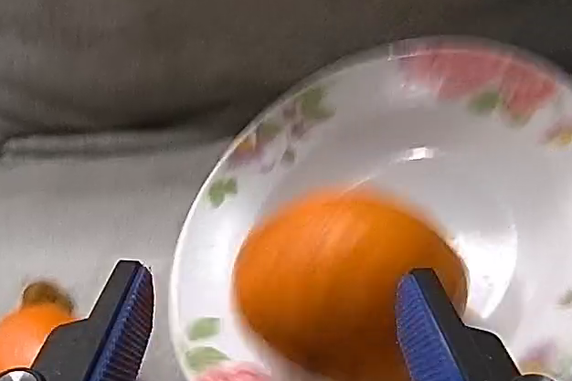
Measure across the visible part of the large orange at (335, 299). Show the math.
True span ≈ 5.3 cm
Edges: (297, 362), (397, 202)
Apparent span = √((397 − 297)² + (362 − 202)²) = 189 px
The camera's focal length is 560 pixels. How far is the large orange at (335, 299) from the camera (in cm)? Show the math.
Distance = focal length × true span ÷ apparent span = 560 × 5.3 ÷ 189 = 15.7 cm
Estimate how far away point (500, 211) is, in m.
0.198
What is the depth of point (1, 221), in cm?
39.0
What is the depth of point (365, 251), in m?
0.142
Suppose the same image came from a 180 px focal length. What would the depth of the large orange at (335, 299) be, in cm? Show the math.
Distance = focal length × true span ÷ apparent span = 180 × 5.3 ÷ 189 = 5.0 cm
